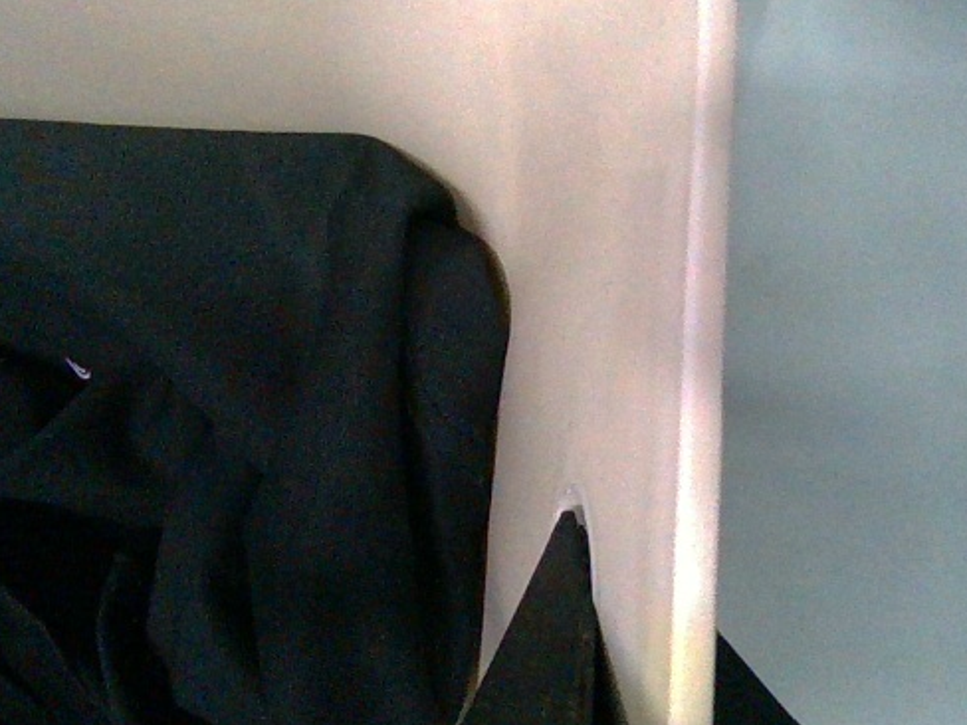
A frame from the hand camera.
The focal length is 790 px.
Is the black garment at pixel (x=230, y=355) less than 20 cm from the gripper's fingertips? (Y/N)
Y

